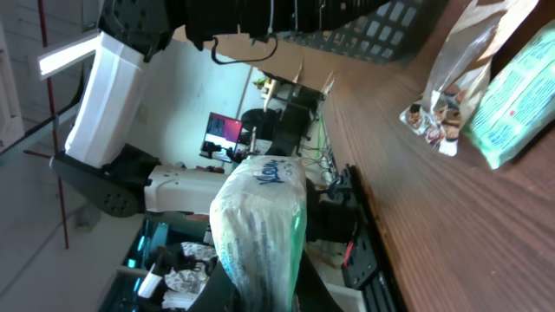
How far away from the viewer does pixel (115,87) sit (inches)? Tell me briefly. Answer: Maybe 13.2 inches.
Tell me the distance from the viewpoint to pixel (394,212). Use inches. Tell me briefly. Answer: About 16.6 inches.
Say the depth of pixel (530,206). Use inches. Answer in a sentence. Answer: That's 9.6 inches.
